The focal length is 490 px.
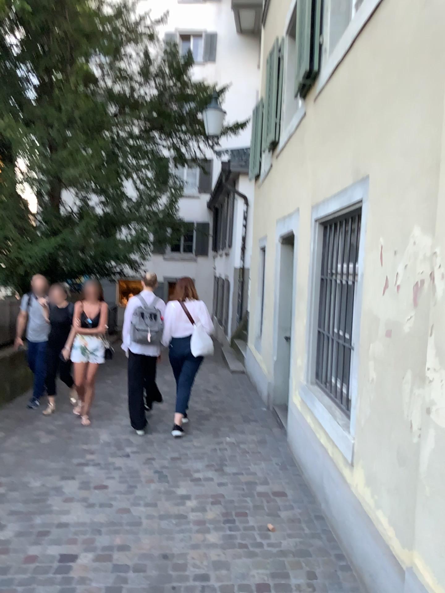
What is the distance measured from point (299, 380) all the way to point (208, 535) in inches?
69.4

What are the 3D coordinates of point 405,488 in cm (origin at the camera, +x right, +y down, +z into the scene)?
(75, 81, 199)

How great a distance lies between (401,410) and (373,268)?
78 cm

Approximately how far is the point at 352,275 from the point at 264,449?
198cm

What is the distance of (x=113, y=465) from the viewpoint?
4000 millimetres

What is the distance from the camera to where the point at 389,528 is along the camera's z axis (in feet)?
7.02

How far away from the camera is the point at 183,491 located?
3514mm

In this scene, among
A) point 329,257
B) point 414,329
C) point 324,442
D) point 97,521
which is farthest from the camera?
point 329,257

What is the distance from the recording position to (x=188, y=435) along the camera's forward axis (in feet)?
15.8

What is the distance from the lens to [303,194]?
443 centimetres

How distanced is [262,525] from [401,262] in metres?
1.86

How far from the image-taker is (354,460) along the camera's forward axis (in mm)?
2723

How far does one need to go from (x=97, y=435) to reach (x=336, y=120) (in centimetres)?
357

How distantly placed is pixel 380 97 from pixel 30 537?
10.2ft

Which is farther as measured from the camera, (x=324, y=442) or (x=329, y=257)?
(x=329, y=257)

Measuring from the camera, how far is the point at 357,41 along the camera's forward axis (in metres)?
2.95

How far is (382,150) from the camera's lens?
248cm

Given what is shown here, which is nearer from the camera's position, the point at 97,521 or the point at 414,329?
the point at 414,329

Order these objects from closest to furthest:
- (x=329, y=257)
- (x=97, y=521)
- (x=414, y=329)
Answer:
(x=414, y=329) < (x=97, y=521) < (x=329, y=257)

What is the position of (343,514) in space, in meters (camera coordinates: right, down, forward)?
(0.69, 1.27, 2.77)

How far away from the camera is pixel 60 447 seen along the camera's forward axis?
4.44m

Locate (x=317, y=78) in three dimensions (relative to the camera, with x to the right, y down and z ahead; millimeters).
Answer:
(730, -1608, 3736)
